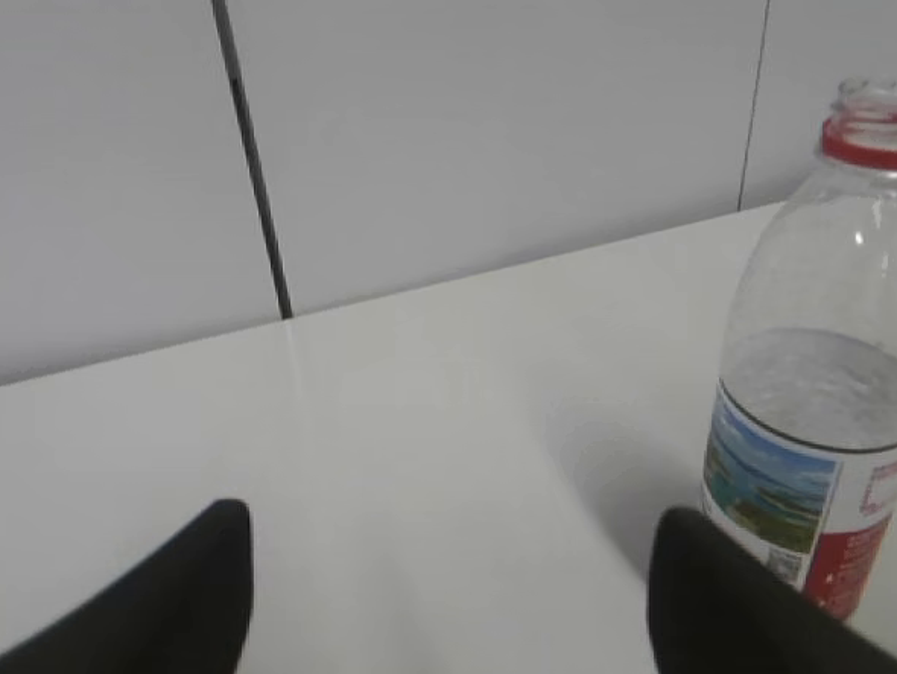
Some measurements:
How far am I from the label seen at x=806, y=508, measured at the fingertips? 16.6 centimeters
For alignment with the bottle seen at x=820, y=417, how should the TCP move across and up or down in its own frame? 10.9 centimeters right, 2.8 centimeters down
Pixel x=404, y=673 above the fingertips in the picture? no
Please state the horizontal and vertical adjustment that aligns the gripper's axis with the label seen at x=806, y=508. 11.1 centimeters right, 6.1 centimeters down
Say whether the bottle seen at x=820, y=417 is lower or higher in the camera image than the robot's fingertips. higher
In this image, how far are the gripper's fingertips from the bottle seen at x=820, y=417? 15.4 centimeters
